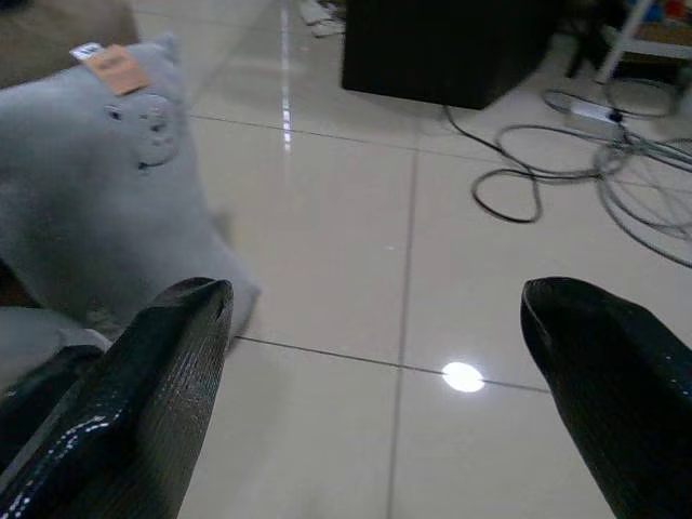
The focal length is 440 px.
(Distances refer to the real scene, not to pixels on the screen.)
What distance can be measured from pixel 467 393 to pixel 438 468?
113mm

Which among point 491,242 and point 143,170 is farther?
point 491,242

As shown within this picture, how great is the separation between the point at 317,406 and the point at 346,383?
0.051 meters

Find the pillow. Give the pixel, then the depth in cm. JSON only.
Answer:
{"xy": [109, 207], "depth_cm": 43.1}

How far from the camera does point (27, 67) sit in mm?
449

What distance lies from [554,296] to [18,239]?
0.463 m

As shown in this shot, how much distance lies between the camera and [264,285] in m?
0.701

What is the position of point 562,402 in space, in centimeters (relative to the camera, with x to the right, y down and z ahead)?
(4.3, 2.9, 8.7)

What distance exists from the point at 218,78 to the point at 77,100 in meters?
0.790

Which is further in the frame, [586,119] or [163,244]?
[586,119]

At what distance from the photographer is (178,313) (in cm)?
7.5

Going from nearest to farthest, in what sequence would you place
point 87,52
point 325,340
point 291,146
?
point 87,52 → point 325,340 → point 291,146

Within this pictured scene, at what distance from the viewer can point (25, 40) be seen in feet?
1.498

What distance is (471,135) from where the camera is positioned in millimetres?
1010

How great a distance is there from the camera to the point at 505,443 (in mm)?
556

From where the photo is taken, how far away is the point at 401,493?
1.676 ft

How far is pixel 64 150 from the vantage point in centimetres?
39.2

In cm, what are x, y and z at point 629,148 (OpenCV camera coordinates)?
(65.9, -25.1, 101.4)
